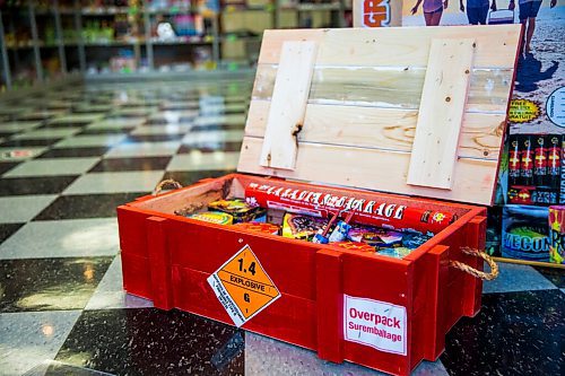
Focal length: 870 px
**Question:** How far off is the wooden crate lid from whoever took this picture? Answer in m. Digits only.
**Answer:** 1.89

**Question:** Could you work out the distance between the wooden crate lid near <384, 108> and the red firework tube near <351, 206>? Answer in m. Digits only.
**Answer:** 0.23

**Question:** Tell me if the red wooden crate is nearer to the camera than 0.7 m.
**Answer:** no

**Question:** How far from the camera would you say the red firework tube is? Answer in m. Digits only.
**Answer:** 1.84

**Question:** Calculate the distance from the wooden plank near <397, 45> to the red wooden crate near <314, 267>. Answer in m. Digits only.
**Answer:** 0.60

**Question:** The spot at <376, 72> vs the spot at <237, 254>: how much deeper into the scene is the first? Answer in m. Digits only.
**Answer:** 0.27

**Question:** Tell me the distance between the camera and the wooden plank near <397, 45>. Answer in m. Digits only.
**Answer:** 1.89

